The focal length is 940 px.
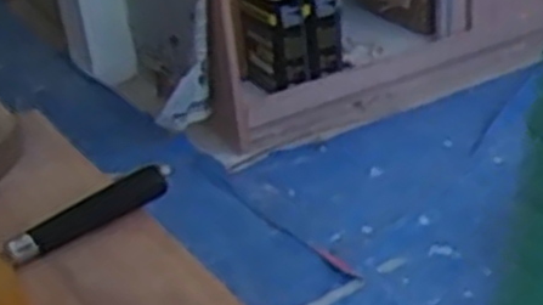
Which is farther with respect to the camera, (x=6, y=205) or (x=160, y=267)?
(x=6, y=205)

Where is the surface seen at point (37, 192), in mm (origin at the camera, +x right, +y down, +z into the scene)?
(-183, 32, 745)

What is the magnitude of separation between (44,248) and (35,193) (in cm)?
9.1

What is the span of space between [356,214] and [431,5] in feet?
2.278

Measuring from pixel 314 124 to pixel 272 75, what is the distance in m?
0.150

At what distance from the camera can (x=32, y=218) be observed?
28.42 inches

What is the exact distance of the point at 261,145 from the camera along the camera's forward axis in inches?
82.72

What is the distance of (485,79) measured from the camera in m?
2.309

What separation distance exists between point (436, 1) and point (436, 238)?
0.766 meters

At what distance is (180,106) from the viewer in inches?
79.55

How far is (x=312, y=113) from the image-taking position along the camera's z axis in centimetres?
216.4

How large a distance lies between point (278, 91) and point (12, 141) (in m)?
1.345

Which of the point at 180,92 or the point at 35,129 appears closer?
the point at 35,129

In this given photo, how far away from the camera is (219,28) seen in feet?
6.548

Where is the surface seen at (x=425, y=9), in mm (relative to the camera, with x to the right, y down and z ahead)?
(374, -345, 2302)

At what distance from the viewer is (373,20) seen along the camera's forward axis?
225.8 cm

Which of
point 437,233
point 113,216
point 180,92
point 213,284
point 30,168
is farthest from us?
point 180,92

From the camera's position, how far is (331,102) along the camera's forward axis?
2.186 metres

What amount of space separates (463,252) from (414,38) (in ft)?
2.545

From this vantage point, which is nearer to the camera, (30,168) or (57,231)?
(57,231)

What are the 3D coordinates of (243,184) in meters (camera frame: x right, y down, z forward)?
(-0.058, 0.067, 1.998)

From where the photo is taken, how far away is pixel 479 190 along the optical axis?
6.003 ft

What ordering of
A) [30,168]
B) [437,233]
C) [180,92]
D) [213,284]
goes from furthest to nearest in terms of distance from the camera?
1. [180,92]
2. [437,233]
3. [30,168]
4. [213,284]
